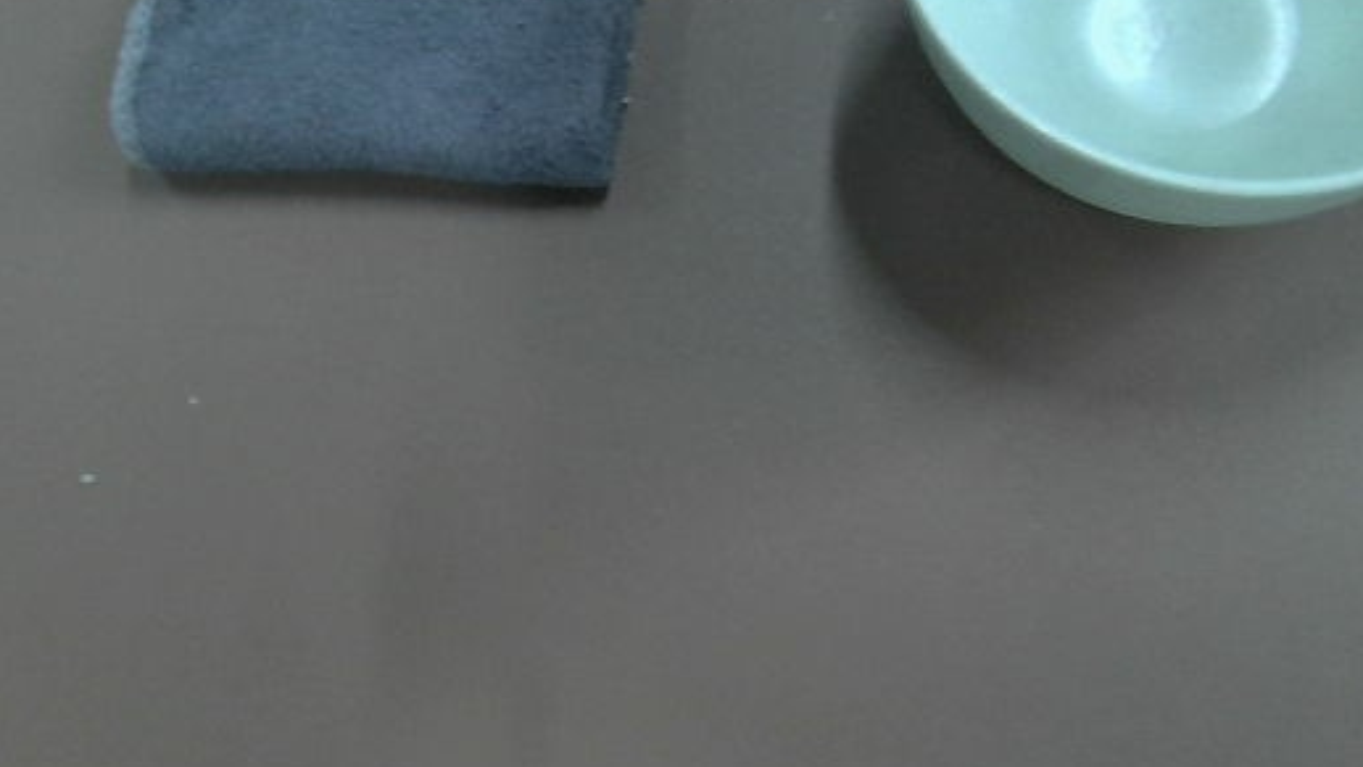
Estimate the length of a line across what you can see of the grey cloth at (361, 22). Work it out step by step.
True size ~ 12.6 cm
Edges: (133, 14), (631, 32)
Apparent size = sqrt((631 - 133)**2 + (32 - 14)**2) = 498 px
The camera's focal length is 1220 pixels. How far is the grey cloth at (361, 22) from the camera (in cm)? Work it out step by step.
Depth = focal length * true size / apparent size = 1220 * 12.6 / 498 = 30.9 cm
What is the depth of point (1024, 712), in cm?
26.0
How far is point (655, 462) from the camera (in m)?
0.278
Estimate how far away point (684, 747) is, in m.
0.266
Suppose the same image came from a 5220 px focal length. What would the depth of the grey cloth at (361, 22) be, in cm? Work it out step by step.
Depth = focal length * true size / apparent size = 5220 * 12.6 / 498 = 132.1 cm
